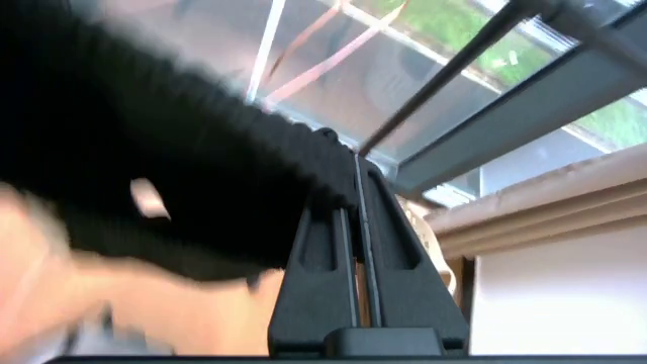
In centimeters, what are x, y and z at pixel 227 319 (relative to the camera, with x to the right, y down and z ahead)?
(-33.4, 48.9, 115.1)

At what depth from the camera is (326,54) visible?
3.543 ft

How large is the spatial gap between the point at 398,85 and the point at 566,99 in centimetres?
48.7

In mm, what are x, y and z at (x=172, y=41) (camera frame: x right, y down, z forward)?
(-555, -520, 1198)

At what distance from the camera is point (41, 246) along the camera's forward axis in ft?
3.385

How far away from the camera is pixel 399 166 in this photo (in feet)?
5.006

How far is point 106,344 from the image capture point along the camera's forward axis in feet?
2.663

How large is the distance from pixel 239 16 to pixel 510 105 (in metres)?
0.894

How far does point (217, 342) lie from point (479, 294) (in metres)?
1.119

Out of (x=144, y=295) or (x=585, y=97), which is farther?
(x=144, y=295)

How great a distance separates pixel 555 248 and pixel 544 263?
7.3 cm

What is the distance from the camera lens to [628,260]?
0.961 m

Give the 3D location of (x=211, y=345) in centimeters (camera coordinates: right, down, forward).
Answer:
(-37.7, 56.2, 110.5)

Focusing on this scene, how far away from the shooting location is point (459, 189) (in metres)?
1.634

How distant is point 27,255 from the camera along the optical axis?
39.82 inches

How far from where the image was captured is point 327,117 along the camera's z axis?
4.545ft

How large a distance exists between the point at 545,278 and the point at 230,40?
4.684 feet

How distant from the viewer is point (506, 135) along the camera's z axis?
3.199 feet

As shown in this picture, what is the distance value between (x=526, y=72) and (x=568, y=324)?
2.754 ft

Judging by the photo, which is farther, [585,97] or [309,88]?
[309,88]
